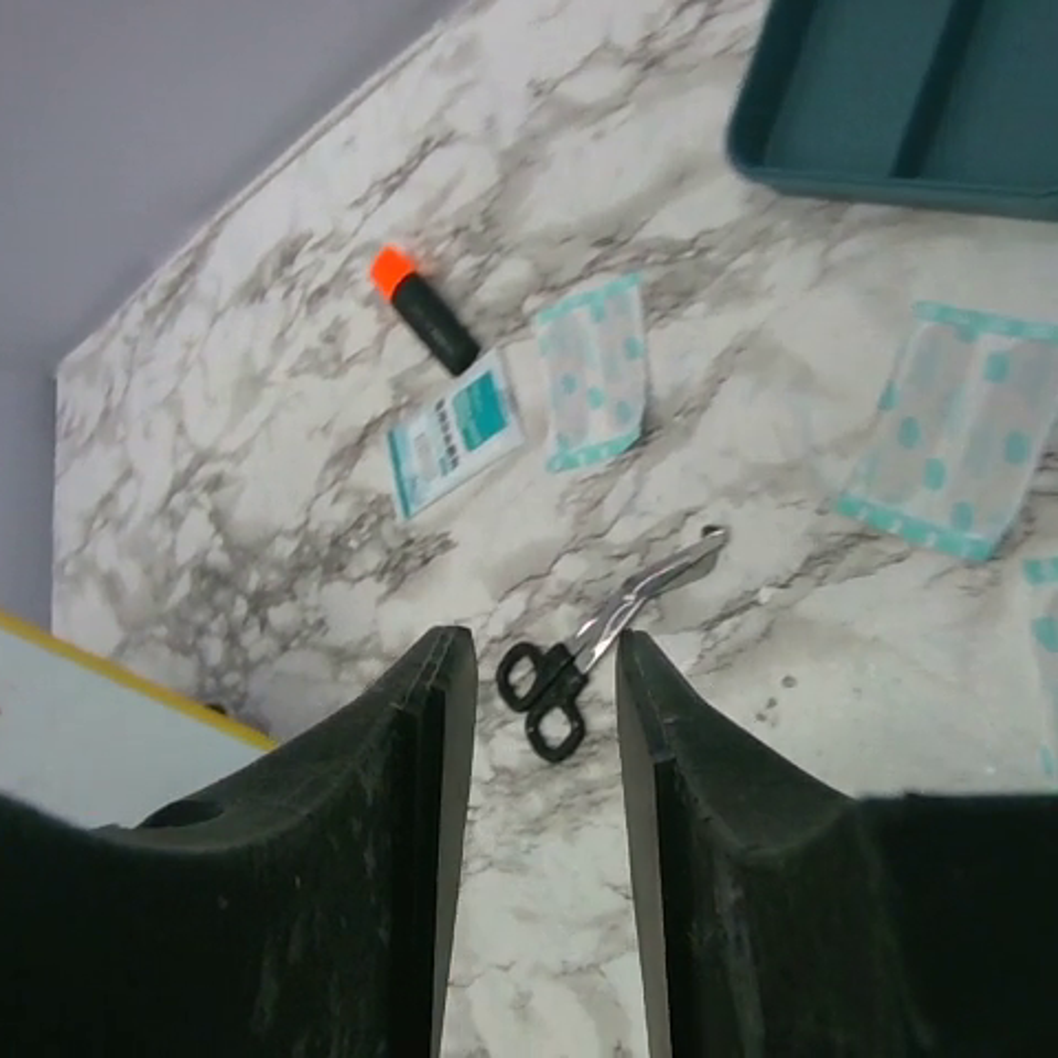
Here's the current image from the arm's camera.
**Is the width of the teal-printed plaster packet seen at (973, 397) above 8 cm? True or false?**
False.

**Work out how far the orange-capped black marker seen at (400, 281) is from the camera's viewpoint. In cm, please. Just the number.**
51.2

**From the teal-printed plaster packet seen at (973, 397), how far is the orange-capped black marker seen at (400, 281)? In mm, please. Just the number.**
333

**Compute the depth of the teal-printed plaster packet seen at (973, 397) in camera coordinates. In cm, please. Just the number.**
31.7

